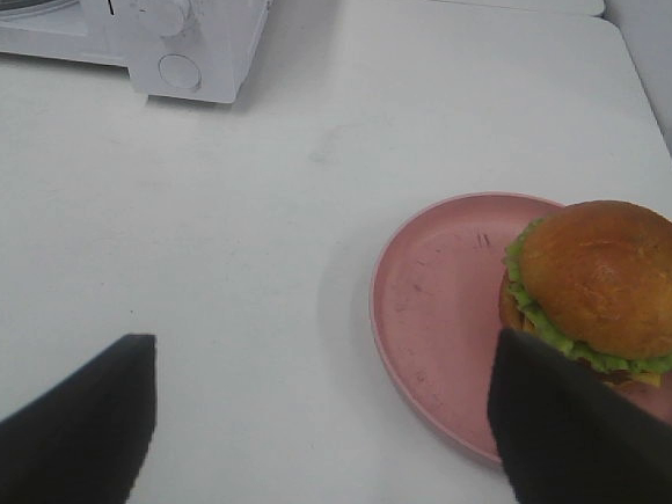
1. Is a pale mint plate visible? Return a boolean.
false
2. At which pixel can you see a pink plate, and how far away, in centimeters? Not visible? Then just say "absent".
439,302, 41.4 cm
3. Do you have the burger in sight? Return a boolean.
true
